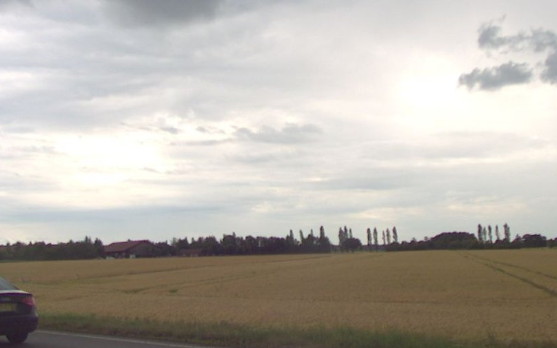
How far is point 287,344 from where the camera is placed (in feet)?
39.6

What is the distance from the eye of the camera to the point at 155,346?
42.2 ft

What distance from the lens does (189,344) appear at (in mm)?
12995

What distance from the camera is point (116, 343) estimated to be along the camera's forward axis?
1328cm

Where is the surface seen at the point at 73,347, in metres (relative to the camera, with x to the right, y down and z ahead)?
(-3.90, 3.19, 12.54)

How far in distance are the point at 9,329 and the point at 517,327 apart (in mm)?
10690

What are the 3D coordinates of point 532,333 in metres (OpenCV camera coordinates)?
(5.11, 3.15, 14.03)

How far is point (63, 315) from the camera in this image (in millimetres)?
11179

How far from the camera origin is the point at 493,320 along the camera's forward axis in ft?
56.1

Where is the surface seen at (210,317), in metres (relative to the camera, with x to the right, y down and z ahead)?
(-2.01, 4.08, 19.79)

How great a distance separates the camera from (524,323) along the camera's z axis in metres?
15.9

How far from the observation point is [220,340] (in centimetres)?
1289

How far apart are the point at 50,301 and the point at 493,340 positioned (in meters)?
8.31

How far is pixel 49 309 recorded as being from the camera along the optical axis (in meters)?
10.9
